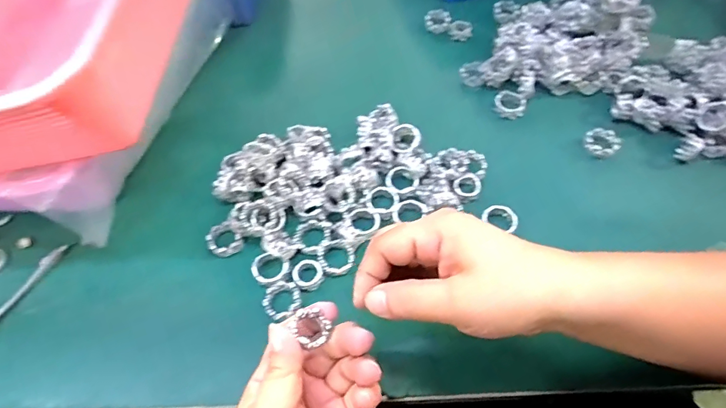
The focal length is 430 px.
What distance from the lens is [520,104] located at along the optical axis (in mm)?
421

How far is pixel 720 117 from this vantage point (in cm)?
37.2

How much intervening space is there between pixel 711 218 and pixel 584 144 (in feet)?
0.396

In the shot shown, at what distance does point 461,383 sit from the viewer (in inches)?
12.00

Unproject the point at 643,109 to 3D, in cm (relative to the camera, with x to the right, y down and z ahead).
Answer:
(25.9, -8.7, 39.6)

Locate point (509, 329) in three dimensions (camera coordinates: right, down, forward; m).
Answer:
(0.073, 0.063, 0.215)

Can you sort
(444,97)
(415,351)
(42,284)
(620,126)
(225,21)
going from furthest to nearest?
1. (225,21)
2. (444,97)
3. (620,126)
4. (42,284)
5. (415,351)

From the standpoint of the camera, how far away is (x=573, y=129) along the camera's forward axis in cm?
40.8

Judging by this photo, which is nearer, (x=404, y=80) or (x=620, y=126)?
(x=620, y=126)

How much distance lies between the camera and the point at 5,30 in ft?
1.366

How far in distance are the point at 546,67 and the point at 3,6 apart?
52.0 cm

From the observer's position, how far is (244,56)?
1.707 ft

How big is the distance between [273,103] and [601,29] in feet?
1.170

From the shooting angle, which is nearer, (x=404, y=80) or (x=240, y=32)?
(x=404, y=80)

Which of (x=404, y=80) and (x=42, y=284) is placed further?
(x=404, y=80)

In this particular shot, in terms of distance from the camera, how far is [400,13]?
556 mm

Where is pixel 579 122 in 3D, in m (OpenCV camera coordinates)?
(0.207, -0.078, 0.412)

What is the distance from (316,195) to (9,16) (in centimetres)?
34.4

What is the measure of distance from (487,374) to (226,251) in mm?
223

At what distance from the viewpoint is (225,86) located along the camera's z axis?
0.483 m

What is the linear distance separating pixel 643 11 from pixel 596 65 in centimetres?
11.5

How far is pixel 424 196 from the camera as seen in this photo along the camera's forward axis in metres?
0.367

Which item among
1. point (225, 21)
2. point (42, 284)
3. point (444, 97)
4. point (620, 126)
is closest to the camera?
point (42, 284)
